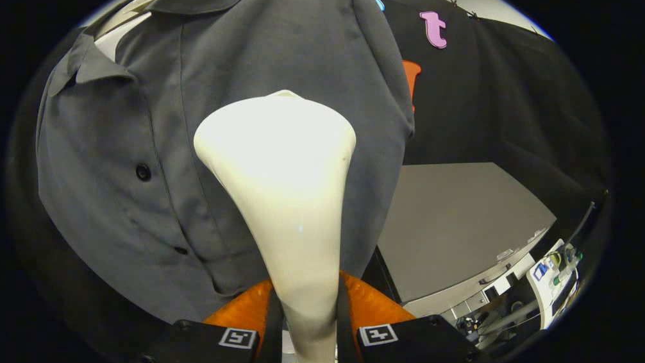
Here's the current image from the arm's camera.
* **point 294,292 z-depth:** 4 inches
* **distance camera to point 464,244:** 10 inches
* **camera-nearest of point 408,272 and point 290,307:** Point 290,307
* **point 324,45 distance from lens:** 5 inches
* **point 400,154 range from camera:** 8 inches
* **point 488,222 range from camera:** 12 inches
